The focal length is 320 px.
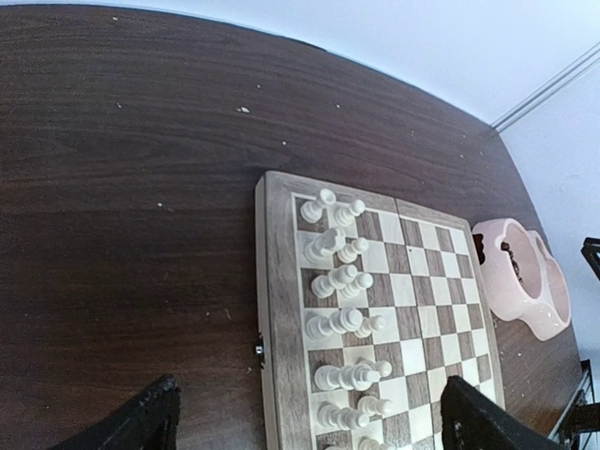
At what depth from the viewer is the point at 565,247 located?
2.061ft

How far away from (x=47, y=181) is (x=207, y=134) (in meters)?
0.15

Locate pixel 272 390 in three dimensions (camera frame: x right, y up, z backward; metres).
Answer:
(-0.024, -0.102, -0.190)

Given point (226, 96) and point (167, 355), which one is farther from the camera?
point (226, 96)

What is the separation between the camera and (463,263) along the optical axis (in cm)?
34.6

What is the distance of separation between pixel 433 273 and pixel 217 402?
238 millimetres

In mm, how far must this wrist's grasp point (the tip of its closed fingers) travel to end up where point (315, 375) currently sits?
119

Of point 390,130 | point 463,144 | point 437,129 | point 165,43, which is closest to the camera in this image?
point 165,43

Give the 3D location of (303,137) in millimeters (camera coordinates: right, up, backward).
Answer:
(-6, 105, -330)

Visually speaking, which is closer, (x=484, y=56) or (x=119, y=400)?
(x=119, y=400)

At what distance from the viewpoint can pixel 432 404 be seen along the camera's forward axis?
0.24 metres

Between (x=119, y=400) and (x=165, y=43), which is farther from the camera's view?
(x=165, y=43)

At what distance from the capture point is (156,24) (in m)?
0.30

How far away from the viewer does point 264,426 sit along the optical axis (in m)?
0.20

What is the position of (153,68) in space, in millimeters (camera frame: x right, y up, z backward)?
(-161, 172, -270)

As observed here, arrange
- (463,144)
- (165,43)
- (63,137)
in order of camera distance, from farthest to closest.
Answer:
(463,144), (165,43), (63,137)

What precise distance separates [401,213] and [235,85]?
0.23 metres

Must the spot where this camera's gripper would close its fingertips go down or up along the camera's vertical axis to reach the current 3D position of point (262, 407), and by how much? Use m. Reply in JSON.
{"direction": "down", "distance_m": 0.070}

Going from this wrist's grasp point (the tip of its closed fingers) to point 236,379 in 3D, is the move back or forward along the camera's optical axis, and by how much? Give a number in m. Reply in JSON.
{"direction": "forward", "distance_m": 0.108}

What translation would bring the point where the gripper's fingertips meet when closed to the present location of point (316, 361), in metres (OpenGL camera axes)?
(0.004, -0.036, -0.117)

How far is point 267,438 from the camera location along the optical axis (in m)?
0.19

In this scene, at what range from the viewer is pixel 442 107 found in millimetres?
588

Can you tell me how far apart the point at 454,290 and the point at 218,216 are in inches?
9.95

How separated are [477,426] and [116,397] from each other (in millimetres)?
197

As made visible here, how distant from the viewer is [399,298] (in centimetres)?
27.0

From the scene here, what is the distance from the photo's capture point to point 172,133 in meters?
0.25

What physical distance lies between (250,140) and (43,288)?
0.22 m
